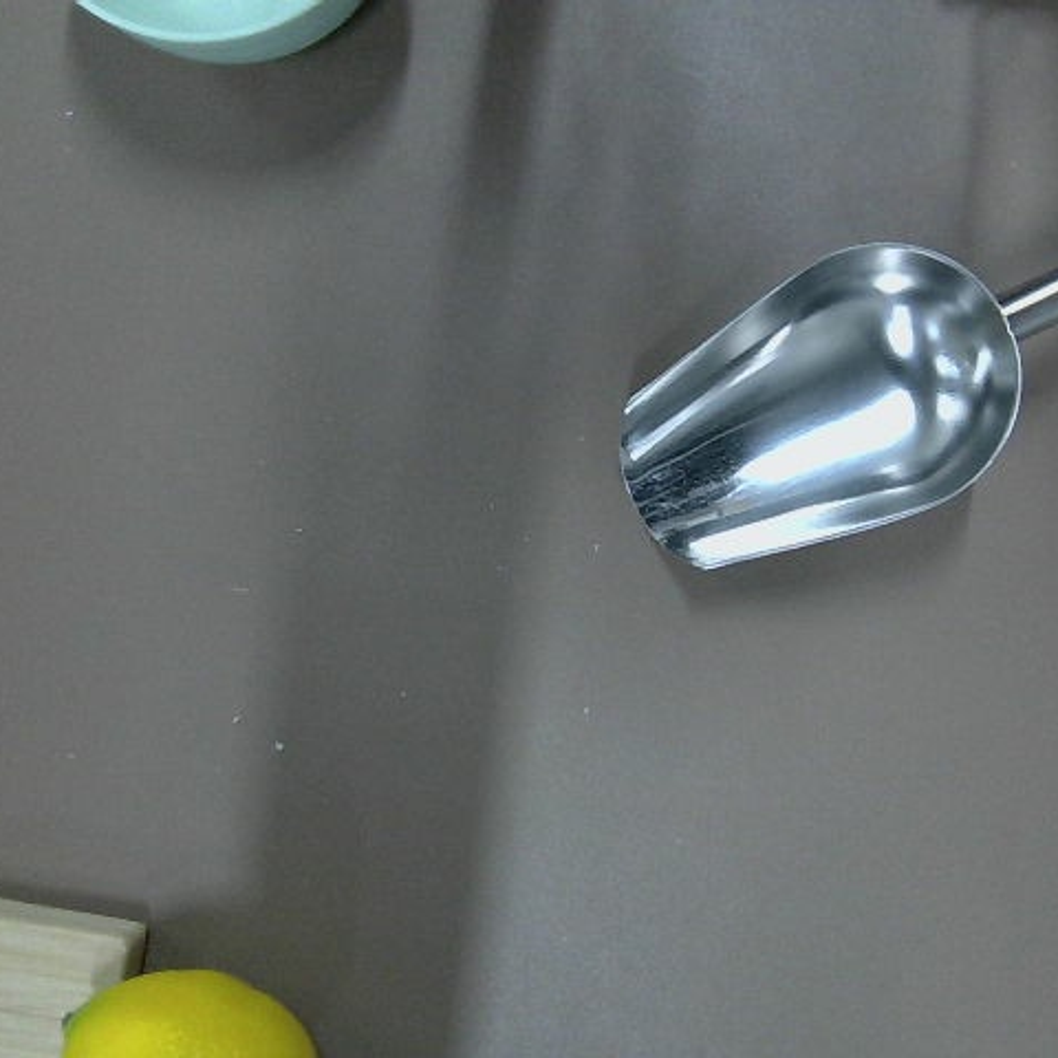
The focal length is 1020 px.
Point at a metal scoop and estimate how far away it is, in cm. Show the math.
Position in the image: (854, 402)
Endpoints: (882, 245), (1001, 446)
Size in pixels = sqrt((1001 - 882)^2 + (446 - 245)^2) = 234 px
True size ≈ 8.4 cm
Depth = focal length * true size / size in pixels = 1020 * 8.4 / 234 = 36.6 cm
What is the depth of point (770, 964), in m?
0.392
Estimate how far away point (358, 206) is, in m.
0.402
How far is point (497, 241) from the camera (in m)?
0.403
